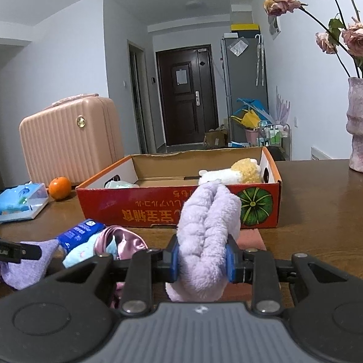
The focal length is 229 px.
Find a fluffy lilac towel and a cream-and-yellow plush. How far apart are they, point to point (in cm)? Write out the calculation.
Fluffy lilac towel: at (206, 234), depth ~ 12.8 cm
Cream-and-yellow plush: at (235, 175), depth ~ 40.0 cm
Offset in the image plane ~ 7.3 cm
Depth offset = 40.0 - 12.8 = 27.2 cm
Total distance = sqrt(offset in the image plane**2 + depth offset**2) = sqrt(7.3**2 + 27.2**2) = 28.2 cm
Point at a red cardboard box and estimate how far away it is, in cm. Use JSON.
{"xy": [152, 210], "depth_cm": 33.1}
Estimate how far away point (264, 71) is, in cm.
264.2
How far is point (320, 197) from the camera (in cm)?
38.6
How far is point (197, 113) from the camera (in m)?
4.645
